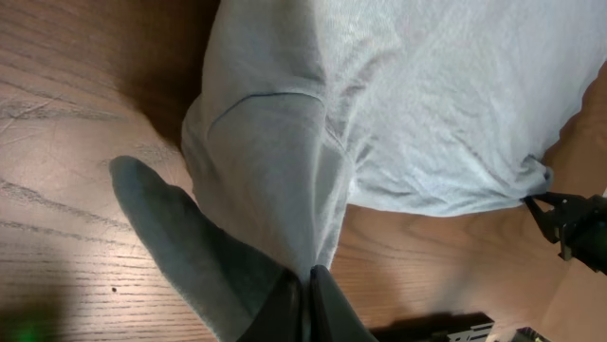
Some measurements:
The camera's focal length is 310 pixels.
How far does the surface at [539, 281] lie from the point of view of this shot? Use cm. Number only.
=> 71.1
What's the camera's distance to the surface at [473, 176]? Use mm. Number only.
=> 416
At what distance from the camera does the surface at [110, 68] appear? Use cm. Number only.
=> 18.2
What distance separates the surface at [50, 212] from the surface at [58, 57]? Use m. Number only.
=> 0.094
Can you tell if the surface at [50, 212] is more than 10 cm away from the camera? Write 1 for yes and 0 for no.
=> 1
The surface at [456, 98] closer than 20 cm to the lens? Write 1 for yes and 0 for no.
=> 0
